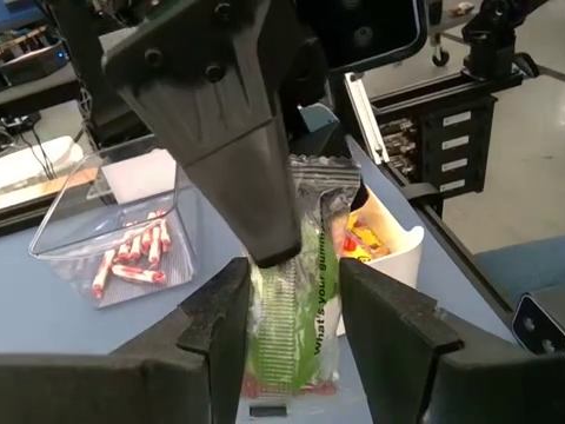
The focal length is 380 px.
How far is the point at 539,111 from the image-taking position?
219.4 centimetres

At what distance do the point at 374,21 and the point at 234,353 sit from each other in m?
0.138

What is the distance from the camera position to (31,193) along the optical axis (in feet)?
2.325

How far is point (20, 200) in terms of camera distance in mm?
686

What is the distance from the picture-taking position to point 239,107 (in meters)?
0.107

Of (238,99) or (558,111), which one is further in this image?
(558,111)

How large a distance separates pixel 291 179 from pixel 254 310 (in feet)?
0.114

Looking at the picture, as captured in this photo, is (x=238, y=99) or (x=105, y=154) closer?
(x=238, y=99)

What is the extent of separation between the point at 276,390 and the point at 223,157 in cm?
6.2

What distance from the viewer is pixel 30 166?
1519mm

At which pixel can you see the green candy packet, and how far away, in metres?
(296, 309), 0.097 metres

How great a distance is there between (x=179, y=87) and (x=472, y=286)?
12.34 inches

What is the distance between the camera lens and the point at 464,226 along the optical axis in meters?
1.576

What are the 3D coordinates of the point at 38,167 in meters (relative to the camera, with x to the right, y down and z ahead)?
(-0.987, -0.179, 1.479)

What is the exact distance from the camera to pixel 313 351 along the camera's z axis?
0.096 meters

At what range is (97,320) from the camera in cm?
40.4

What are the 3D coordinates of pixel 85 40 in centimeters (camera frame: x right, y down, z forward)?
(-24.2, -21.0, 45.3)

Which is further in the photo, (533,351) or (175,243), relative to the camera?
(175,243)
